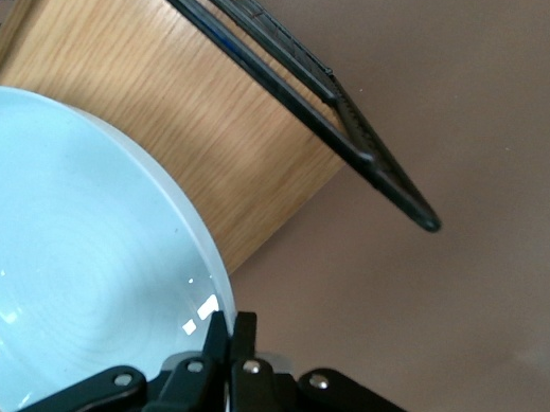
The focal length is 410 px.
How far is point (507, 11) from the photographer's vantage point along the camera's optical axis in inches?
11.97

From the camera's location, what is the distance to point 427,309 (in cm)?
43.2

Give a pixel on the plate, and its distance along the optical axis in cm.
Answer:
(59,251), 18.2 cm

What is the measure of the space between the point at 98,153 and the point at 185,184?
2.13 inches

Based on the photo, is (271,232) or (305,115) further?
(271,232)

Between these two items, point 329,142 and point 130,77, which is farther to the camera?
point 130,77

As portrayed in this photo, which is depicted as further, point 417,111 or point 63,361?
point 417,111

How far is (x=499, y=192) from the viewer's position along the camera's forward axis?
1.217 ft

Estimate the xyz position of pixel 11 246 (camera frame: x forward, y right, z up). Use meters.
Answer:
(0.187, -0.123, -0.019)

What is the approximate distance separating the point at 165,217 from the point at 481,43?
11.32 inches

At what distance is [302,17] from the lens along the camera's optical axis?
0.308m

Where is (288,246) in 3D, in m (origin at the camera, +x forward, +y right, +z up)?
(0.401, 0.013, -0.039)

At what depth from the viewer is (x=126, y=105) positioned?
0.182 m

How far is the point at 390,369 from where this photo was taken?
47.2 cm

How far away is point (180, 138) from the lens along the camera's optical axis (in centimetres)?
18.9

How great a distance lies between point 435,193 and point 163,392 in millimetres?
322

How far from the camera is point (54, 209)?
0.172 meters

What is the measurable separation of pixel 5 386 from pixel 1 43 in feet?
0.524
